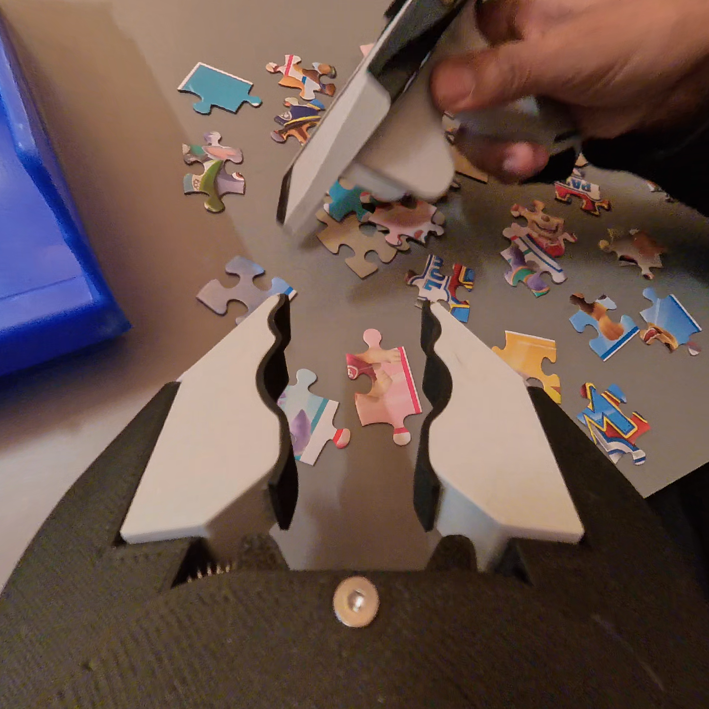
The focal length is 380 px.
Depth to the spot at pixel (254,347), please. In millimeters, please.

106

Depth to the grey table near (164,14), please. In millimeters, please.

270

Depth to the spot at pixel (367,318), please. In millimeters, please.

215

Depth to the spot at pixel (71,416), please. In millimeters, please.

170

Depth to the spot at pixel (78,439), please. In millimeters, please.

168

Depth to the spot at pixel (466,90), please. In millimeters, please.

151

